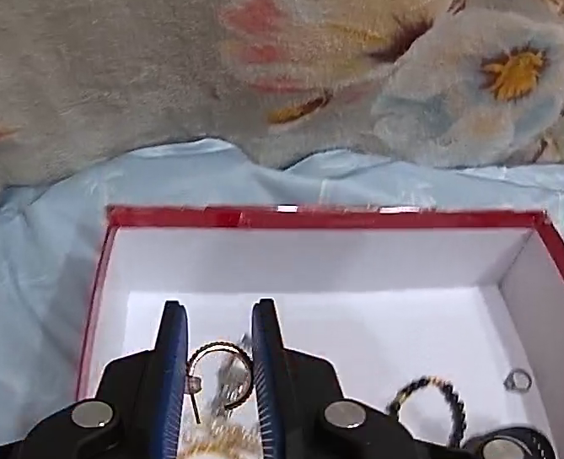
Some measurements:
How far is point (563, 287) from me, looking through this camera? The photo places point (563, 287) at a depth of 35.0 centimetres.
How far is point (123, 186) from me, looking through this camera? The photo places point (123, 186) at a depth of 40.8 centimetres.
How far is point (486, 142) from me, looking through this camera? The photo places point (486, 142) at a depth of 49.0 centimetres.
How far is point (296, 35) from me, looking through this camera? The photo places point (296, 35) at a depth of 36.0 centimetres.
How far is point (480, 52) from me, looking through this camera? The photo places point (480, 52) at a depth of 39.8 centimetres.
How far is point (378, 440) from me, looking through this camera? The photo places point (378, 440) at a depth of 7.6 centimetres.
What's the camera depth reading for point (508, 119)? Point (508, 119) has a depth from the camera of 46.7 centimetres.
